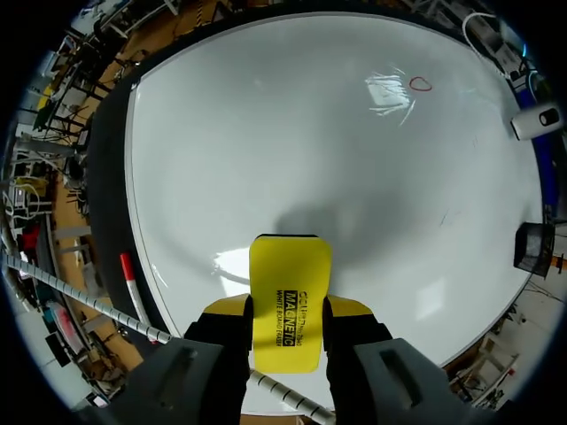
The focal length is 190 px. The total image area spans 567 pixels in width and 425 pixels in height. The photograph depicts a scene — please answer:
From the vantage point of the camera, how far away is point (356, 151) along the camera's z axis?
151mm

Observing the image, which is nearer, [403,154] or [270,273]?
[270,273]

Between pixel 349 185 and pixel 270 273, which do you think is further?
pixel 349 185

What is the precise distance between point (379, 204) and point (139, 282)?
0.976ft

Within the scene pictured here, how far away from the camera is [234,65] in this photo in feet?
0.505

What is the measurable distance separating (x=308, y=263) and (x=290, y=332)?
0.045m

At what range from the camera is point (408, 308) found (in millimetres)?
153

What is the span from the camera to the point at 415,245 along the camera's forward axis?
0.494ft

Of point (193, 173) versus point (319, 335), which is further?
point (193, 173)

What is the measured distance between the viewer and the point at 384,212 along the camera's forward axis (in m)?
0.151

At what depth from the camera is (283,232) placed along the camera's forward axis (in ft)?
0.518

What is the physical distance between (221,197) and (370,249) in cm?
14.1

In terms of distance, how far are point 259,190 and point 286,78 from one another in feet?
0.394

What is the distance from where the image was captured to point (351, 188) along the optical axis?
6.00 inches

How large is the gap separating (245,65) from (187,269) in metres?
0.229

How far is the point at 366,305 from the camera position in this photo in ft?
0.512

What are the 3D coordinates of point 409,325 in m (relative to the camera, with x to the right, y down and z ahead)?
(0.140, 0.125, 0.154)

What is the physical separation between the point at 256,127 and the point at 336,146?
0.074 meters

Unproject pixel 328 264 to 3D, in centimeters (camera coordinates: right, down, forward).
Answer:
(2.1, 2.5, 9.6)

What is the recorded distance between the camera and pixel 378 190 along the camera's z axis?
0.495ft

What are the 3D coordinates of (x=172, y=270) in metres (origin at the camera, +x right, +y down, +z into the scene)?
(-0.126, 0.058, 0.168)
